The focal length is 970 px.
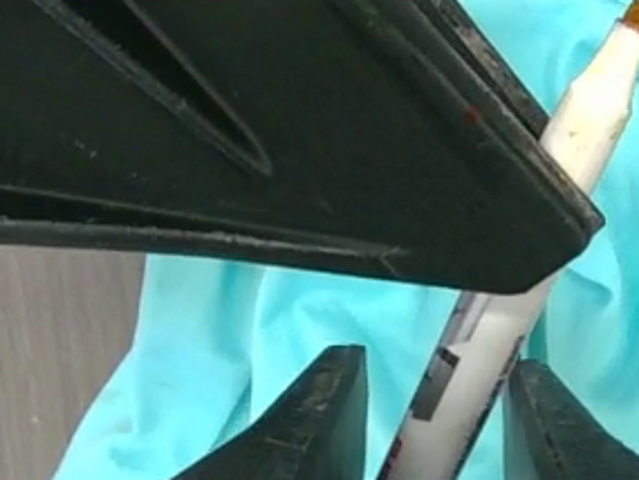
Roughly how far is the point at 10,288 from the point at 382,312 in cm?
18.2

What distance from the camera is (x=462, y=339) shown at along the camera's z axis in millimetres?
119

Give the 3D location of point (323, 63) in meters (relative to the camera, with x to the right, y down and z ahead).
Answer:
(0.001, -0.018, 0.100)

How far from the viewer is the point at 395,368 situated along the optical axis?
0.893 ft

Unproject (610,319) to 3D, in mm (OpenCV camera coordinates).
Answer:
(70, 19, 226)

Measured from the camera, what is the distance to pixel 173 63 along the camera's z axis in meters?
0.103

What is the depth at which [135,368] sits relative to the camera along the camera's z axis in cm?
32.6

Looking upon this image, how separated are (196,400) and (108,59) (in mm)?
231

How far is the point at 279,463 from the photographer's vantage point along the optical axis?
0.096 m

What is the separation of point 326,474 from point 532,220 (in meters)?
0.034

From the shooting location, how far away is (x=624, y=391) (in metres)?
0.223

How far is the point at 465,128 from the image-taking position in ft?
0.326

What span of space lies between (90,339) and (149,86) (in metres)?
0.282

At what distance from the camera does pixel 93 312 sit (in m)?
0.371

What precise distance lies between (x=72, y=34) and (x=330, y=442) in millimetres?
50

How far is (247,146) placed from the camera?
0.345 ft

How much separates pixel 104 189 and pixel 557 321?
0.517ft

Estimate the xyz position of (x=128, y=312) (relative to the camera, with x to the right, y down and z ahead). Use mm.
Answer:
(-67, 27, 362)
